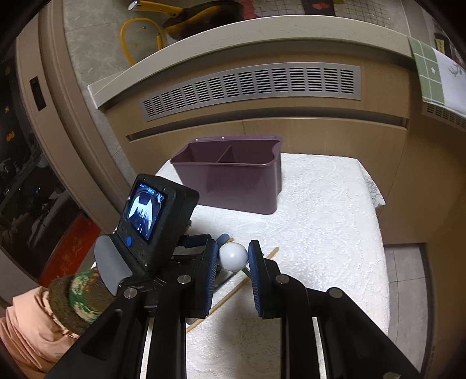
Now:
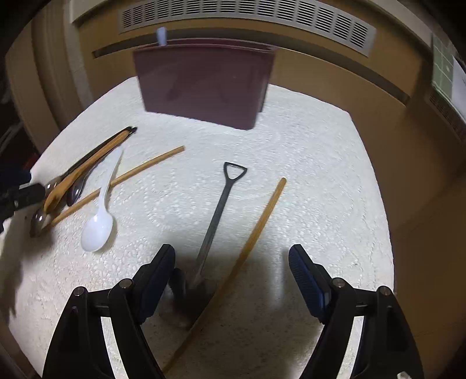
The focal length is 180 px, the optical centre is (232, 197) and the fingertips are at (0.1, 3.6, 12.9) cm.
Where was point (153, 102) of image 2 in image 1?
[199, 198]
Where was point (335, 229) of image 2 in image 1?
[333, 281]
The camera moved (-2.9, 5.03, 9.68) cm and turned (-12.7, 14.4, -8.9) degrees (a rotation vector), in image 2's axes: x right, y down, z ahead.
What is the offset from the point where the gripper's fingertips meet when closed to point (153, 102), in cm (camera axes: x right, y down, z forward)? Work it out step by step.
Match in image 1: (199, 198)
Lens distortion: too large to triangulate
Estimated depth ≈ 21.6 cm
Right of the camera ≈ -11.5 cm
Down from the camera ≈ -13.9 cm
From the fingertips = (right, down, depth) - fingertips = (-11.5, -13.9, 21.6) - (0.1, 3.6, 12.9) = (-11.6, -17.5, 8.7) cm
Would closing now pinch that exact spot? no
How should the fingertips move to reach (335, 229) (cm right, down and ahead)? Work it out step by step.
Match in image 1: (333, 281)
Lens distortion: too large to triangulate
Estimated depth ≈ 14.3 cm
Right of the camera ≈ 9.4 cm
Down from the camera ≈ 2.9 cm
From the fingertips = (right, down, depth) - fingertips = (9.4, 2.9, 14.3) - (0.1, 3.6, 12.9) = (9.3, -0.7, 1.4) cm
Would closing now pinch that exact spot? no
